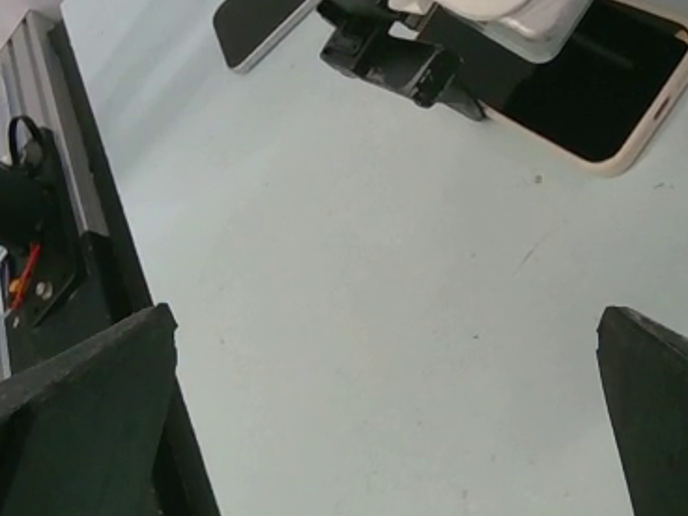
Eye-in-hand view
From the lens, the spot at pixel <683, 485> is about 10.5 centimetres away.
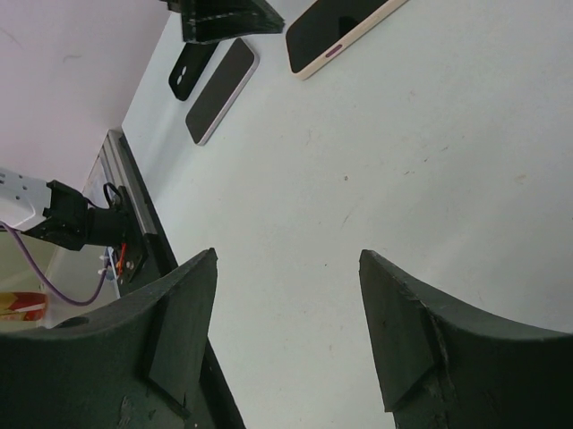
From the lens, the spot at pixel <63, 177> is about 80.5 centimetres away.
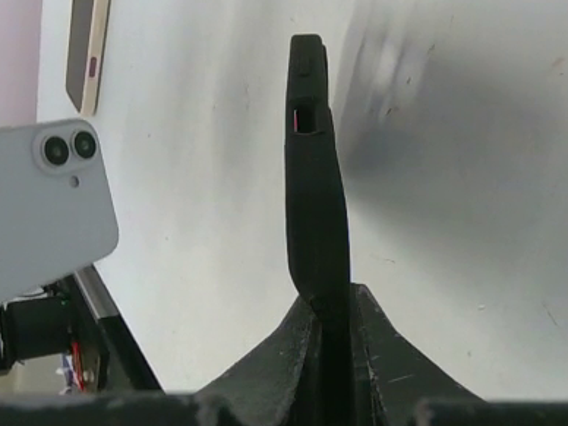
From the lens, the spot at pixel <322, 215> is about 12.6 centimetres away.
